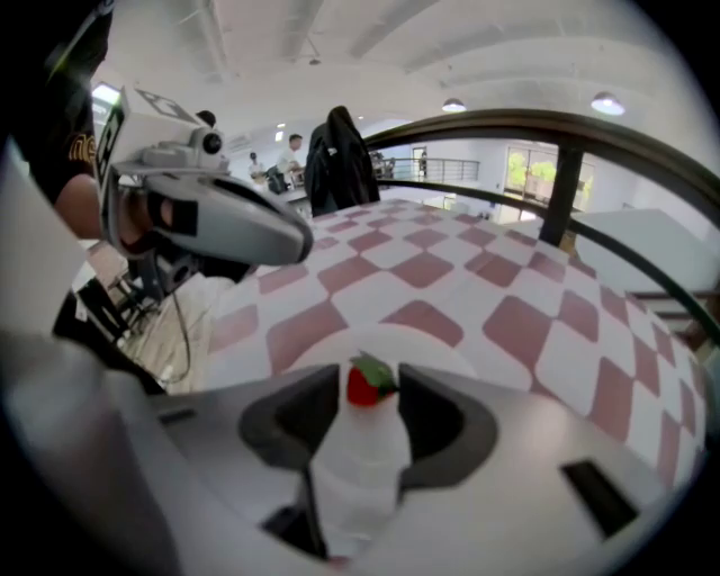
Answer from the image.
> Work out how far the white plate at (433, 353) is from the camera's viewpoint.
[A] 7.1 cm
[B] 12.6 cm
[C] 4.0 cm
B
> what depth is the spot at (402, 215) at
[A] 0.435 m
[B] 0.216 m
A
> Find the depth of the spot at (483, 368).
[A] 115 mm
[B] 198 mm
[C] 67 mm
A
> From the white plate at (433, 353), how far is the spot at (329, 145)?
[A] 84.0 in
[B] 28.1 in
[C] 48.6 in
B
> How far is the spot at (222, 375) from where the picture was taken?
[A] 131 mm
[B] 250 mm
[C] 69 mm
A
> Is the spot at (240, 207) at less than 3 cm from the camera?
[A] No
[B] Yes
A
